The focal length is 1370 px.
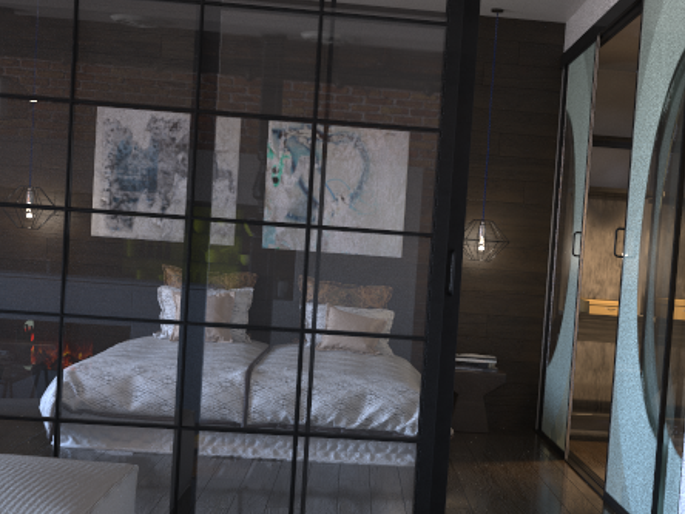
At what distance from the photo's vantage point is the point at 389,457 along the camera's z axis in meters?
4.96

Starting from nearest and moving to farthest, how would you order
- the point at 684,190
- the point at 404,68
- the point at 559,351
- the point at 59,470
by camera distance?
the point at 59,470, the point at 404,68, the point at 684,190, the point at 559,351

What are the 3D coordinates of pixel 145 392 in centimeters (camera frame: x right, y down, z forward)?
(-70, 49, 497)

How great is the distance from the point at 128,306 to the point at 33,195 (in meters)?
0.51

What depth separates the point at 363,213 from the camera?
195 inches

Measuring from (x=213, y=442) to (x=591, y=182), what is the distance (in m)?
4.85

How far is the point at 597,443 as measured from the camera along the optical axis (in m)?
8.59

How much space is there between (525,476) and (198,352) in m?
2.70

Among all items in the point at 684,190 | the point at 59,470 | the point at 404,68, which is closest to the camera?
the point at 59,470

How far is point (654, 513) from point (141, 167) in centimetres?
244

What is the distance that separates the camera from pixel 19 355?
196 inches

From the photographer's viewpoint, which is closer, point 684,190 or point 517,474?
point 684,190

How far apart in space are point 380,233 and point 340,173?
10.1 inches

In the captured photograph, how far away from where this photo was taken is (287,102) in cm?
496

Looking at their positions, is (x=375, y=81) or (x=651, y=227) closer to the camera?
(x=375, y=81)

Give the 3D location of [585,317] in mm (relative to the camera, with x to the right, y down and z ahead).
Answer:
(1548, 380, 8635)

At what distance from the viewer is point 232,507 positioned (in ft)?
16.3

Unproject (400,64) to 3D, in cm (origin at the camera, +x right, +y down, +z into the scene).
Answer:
(21, -68, 496)

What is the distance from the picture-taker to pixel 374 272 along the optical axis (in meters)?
4.96

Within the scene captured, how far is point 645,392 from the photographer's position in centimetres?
578

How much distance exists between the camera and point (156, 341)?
4.97 metres

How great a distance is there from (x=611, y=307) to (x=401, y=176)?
4.06 meters

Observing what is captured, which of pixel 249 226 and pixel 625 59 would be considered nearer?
pixel 249 226
